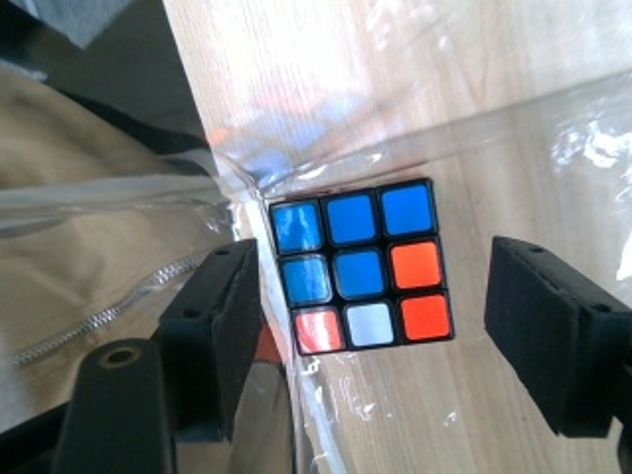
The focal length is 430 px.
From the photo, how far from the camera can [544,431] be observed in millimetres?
197

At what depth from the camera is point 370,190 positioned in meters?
0.145

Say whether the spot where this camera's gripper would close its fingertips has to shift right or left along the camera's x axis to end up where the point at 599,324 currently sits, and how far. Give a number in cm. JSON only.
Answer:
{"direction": "right", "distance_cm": 3.1}

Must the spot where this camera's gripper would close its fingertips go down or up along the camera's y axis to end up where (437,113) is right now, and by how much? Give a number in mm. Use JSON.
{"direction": "up", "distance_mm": 62}

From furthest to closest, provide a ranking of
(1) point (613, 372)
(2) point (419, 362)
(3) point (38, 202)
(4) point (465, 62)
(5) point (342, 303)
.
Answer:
(3) point (38, 202) > (2) point (419, 362) > (4) point (465, 62) > (5) point (342, 303) > (1) point (613, 372)

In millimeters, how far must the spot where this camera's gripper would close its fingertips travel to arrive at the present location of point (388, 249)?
36

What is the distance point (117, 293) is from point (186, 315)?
192 millimetres

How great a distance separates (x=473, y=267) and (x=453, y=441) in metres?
0.090

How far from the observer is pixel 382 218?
144 mm

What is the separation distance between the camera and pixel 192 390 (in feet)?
0.238

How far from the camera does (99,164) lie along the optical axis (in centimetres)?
24.3

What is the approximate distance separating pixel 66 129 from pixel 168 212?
7.2 centimetres

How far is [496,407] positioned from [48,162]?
0.862ft

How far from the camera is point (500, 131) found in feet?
0.584

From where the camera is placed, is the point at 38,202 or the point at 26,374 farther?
the point at 38,202

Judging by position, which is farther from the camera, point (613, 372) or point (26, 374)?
point (26, 374)

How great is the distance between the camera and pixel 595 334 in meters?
0.066

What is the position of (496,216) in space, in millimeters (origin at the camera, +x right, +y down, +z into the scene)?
(80, -9, 185)

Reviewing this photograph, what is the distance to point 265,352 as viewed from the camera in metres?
0.227

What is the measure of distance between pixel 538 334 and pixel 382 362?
138 mm

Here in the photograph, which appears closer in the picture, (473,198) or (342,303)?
(342,303)

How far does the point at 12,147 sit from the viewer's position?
23.6 cm

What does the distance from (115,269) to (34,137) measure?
0.272 ft

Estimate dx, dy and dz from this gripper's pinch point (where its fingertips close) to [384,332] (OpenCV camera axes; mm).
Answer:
(10, 25, 39)

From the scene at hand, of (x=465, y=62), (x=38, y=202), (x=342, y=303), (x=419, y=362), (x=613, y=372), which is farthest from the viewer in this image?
(x=38, y=202)

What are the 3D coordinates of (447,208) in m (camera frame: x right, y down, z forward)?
(0.059, -0.013, 0.190)

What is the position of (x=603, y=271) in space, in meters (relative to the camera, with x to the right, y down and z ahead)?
(0.123, 0.015, 0.177)
